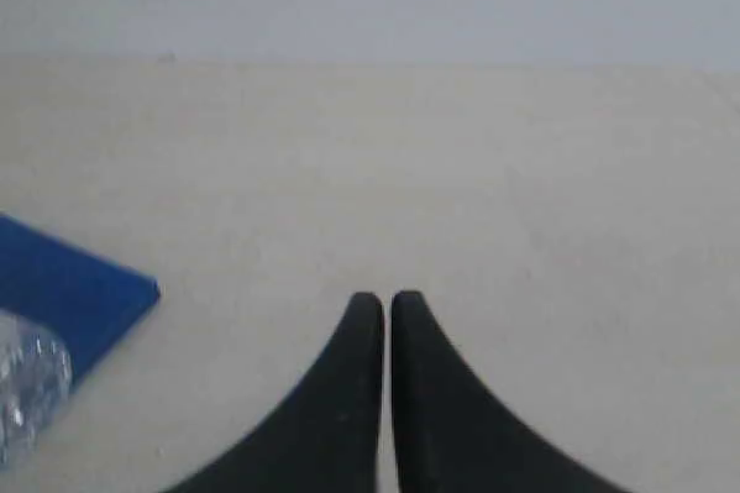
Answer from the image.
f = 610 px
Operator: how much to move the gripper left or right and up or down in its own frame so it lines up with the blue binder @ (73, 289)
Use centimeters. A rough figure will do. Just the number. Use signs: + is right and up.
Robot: -19, -13
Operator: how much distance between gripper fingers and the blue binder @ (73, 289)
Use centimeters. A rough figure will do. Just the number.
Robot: 32
